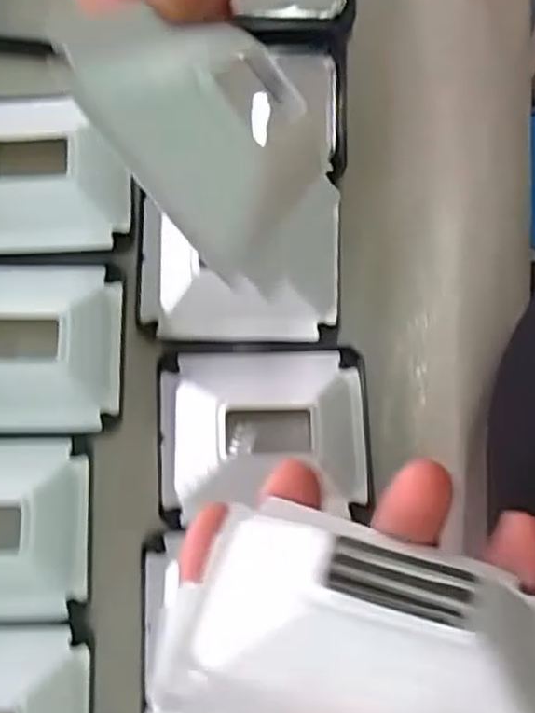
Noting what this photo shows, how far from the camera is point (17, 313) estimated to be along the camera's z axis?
272 millimetres

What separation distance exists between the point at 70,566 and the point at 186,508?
47 millimetres

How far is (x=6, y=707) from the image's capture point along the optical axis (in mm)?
238

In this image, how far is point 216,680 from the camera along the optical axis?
13.2cm

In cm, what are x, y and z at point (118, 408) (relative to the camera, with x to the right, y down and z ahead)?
(-5.7, 2.1, 27.7)

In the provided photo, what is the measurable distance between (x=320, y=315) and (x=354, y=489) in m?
0.068

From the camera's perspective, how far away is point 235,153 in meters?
0.146

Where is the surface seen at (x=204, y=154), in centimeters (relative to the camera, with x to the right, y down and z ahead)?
(-1.2, -3.9, 14.3)

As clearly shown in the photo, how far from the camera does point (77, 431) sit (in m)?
0.275

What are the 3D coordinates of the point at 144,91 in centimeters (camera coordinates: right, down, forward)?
(-2.3, -4.9, 13.8)

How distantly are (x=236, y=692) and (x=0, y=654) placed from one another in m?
0.154

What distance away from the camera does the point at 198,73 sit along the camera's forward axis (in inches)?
5.63

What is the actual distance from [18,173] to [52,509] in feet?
0.424

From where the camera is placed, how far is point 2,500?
10.01 inches

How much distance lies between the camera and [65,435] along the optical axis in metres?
0.274

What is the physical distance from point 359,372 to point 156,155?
0.165 metres

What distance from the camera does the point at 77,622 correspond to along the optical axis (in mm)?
258

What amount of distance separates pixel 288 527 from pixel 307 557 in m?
0.014
